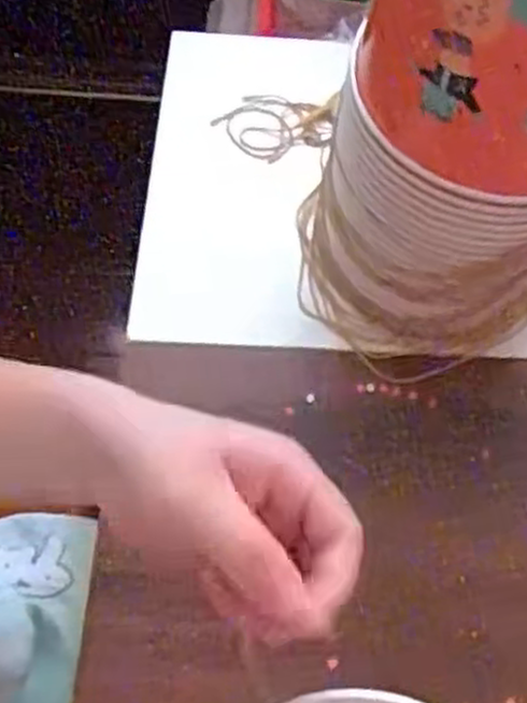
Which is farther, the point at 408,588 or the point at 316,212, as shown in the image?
the point at 316,212

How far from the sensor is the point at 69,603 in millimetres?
561

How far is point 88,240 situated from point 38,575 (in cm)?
27.8

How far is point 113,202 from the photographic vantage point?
0.692 meters

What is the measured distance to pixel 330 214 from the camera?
1.740ft

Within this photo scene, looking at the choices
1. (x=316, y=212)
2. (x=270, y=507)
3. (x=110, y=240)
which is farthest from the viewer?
(x=110, y=240)

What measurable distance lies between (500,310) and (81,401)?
0.977 feet

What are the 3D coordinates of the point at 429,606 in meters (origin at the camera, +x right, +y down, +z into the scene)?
(0.096, 0.142, 0.495)

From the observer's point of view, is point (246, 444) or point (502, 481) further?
point (502, 481)

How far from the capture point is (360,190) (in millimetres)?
474

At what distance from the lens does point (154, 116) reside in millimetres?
642

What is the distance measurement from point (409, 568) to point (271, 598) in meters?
0.229

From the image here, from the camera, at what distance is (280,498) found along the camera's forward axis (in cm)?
31.3

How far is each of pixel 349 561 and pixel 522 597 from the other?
0.773 feet

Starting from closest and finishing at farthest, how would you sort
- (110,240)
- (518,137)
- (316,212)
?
(518,137) → (316,212) → (110,240)

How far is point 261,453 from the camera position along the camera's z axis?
1.036 ft

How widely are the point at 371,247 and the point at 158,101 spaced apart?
9.50 inches

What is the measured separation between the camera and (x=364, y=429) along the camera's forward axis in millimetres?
531

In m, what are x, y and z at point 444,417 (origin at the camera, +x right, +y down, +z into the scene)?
(0.116, 0.040, 0.531)

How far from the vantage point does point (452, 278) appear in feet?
1.565

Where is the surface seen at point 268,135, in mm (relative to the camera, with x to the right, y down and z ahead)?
(4, -165, 613)

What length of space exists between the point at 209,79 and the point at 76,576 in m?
0.370

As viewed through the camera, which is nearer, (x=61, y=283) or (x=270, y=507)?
(x=270, y=507)
